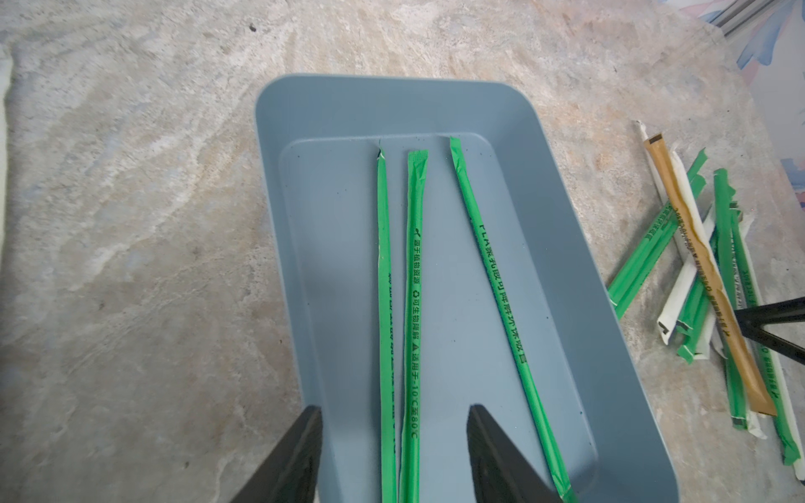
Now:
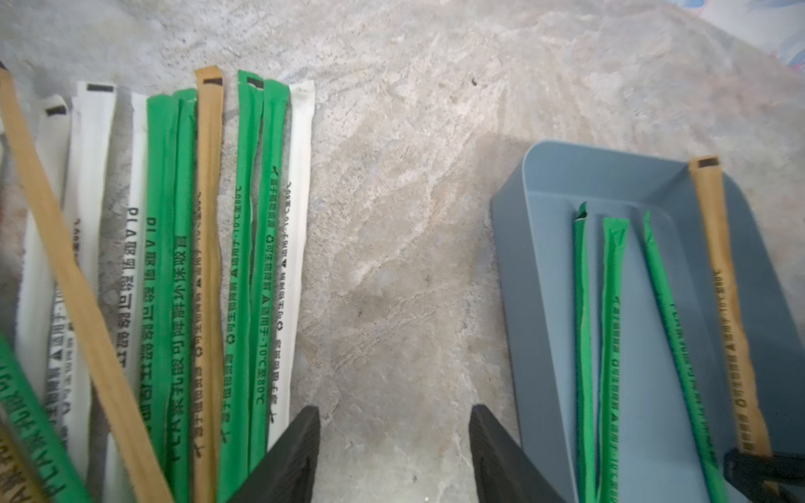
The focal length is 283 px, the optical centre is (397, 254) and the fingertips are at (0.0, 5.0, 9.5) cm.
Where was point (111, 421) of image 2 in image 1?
out of view
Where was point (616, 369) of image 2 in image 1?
[416, 300]
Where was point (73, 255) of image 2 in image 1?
out of view
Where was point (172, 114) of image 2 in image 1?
out of view
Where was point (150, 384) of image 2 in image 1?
out of view
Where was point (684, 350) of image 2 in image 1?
[494, 266]
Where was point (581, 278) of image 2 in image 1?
[380, 216]
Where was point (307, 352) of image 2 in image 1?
[25, 364]
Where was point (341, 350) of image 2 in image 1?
[77, 351]
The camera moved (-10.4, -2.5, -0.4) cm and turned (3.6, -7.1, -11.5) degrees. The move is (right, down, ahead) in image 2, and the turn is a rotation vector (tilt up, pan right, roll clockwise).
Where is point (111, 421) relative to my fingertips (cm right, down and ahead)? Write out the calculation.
In image 1: out of view, so can't triangulate
Estimated depth ~ 10.5 cm
Right of the camera ~ -10.7 cm
Down from the camera ~ 5.8 cm
Offset = (right, down, depth) - fingertips = (-10.7, 5.8, 10.5) - (0.0, 5.0, 9.5) = (-10.7, 0.8, 1.0) cm
If I closed now, would that point be between the fingertips? no
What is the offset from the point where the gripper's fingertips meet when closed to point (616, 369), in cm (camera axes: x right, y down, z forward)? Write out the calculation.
In image 1: (416, 300)
Lens distortion: small
With the camera's turn undone = (416, 300) rotated by (-3.6, 7.1, 11.5) degrees = (440, 326)
Disparity in x = 440 - 616 = -176 px
Pixels from centre = 440 - 397 = 43 px
Depth = (focal length * move right - pixels from centre * move ahead) / disparity = (283 * (-10.4) - 43 * (-0.4)) / (-176) = (-2943.2 - (-17.2)) / (-176) = -2926 / (-176) = 16.6 cm
Right of the camera ~ 12.9 cm
Down from the camera ~ 6.4 cm
Offset = (right, down, depth) - fingertips = (12.9, 6.4, 16.6) - (0.0, 5.0, 9.5) = (12.9, 1.4, 7.1) cm
If I closed now, would that point be between the fingertips? no
